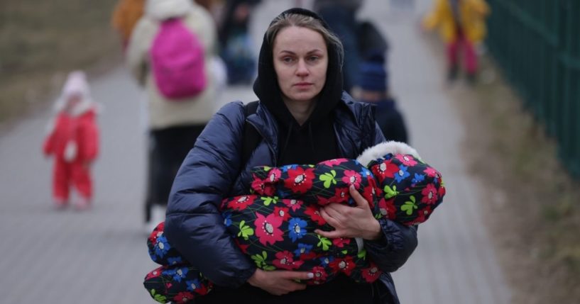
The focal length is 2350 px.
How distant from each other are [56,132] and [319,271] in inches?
528

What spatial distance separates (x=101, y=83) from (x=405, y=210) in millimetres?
29361

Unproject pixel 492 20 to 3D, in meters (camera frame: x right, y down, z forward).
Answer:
(3.22, -2.10, 37.44)

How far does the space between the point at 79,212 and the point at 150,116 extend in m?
3.58

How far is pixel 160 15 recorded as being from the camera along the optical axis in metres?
16.5

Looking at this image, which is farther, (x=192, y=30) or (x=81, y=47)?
(x=81, y=47)

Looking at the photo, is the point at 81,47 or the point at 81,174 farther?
the point at 81,47

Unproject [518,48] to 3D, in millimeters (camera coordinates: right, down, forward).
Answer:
(2839, -1287, 29203)

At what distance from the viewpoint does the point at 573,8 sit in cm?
1903

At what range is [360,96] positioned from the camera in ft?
47.4

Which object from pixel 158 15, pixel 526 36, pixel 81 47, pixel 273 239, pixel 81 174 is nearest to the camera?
pixel 273 239

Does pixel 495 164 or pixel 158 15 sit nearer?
pixel 158 15

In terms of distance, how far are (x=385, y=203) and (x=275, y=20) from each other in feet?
2.30

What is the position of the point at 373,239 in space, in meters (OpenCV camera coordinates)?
(0.25, 0.27, 7.21)

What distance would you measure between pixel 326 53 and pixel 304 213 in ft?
1.85

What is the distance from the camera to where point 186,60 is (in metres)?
16.4

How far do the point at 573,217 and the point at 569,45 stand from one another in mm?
3314

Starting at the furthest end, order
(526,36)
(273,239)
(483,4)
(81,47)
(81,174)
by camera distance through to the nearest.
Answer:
(81,47), (483,4), (526,36), (81,174), (273,239)

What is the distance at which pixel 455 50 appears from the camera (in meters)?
32.7

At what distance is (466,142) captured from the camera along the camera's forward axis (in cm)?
2533

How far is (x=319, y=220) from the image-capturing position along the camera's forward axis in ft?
23.2

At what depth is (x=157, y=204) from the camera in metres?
17.8

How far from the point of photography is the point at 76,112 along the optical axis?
67.1 ft
